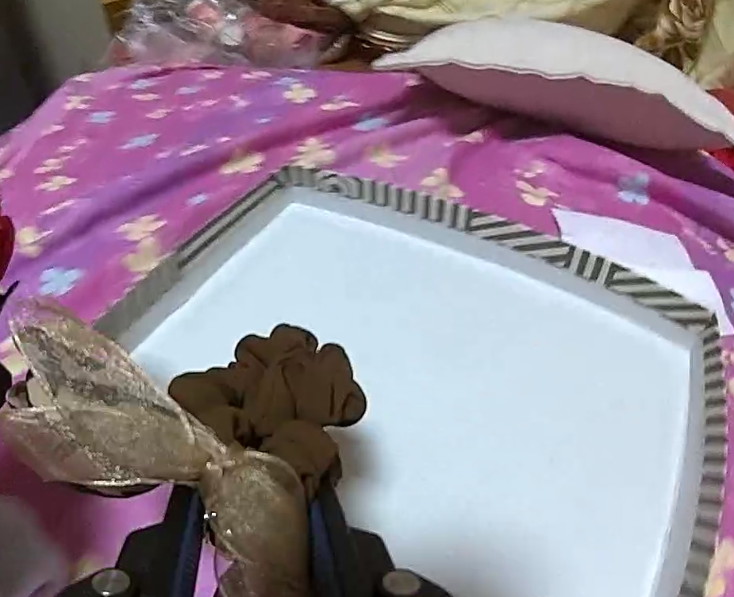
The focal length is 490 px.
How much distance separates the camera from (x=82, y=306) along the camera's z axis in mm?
293

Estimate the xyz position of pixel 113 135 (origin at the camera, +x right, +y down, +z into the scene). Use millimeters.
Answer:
(-309, -221, 537)

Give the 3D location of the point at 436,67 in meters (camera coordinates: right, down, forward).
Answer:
(0.077, -0.221, 0.431)

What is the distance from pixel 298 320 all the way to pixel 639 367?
0.711 ft

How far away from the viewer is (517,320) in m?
0.29

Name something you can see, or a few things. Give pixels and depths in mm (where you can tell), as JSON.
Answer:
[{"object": "leopard bow", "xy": [143, 426], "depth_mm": 91}, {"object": "brown scrunchie", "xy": [286, 387]}]

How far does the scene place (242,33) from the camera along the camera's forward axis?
0.80 metres

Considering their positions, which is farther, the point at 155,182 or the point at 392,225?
the point at 155,182

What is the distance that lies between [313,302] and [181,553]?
22.5 cm

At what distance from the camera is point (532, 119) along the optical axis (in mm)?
504

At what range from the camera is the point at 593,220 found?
385mm

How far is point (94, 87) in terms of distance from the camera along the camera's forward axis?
66.1cm

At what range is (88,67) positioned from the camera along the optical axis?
1332 millimetres

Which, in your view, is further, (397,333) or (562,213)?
(562,213)

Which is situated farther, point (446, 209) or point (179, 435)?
point (446, 209)

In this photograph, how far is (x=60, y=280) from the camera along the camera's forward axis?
1.070 feet

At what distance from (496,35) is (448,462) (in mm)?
422

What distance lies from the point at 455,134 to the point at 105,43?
1.35 metres
